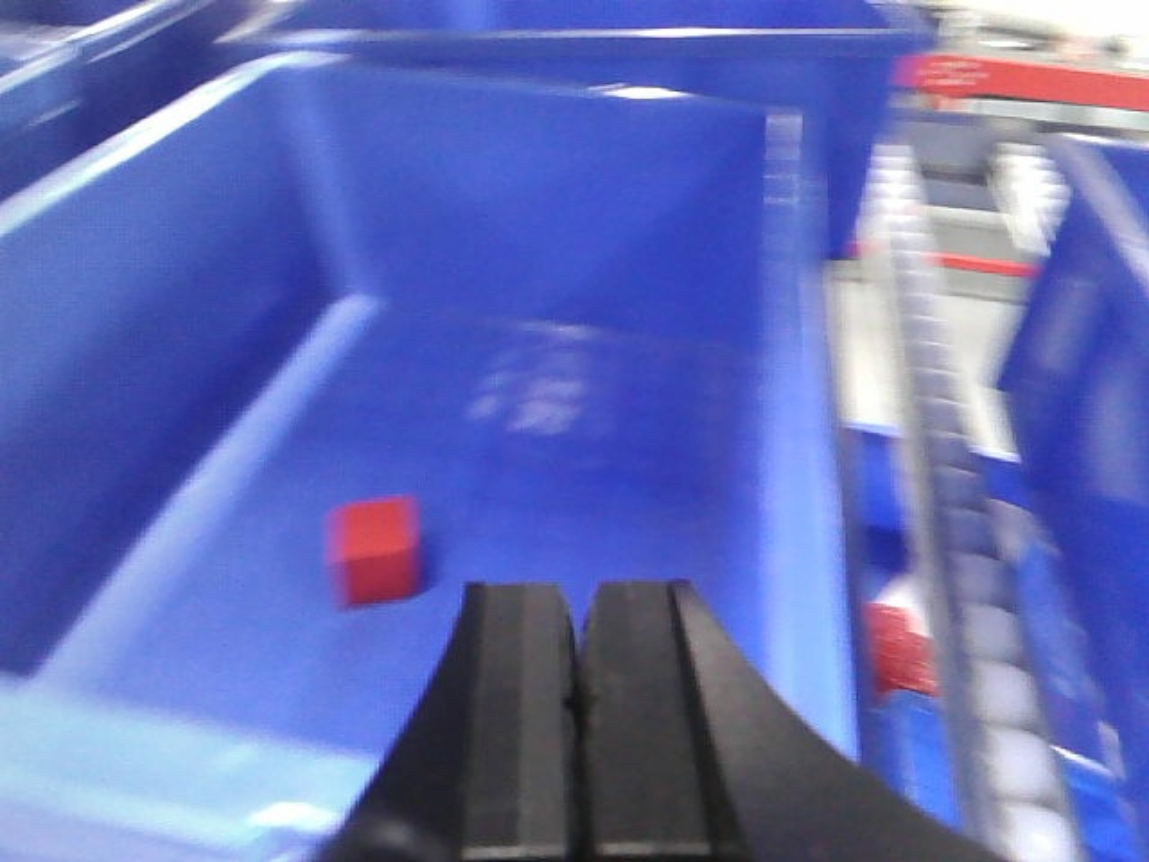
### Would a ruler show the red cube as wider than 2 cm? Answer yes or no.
yes

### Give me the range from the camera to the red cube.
41.1 cm

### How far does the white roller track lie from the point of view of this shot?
59.3 cm

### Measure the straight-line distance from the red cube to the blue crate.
19.6 cm

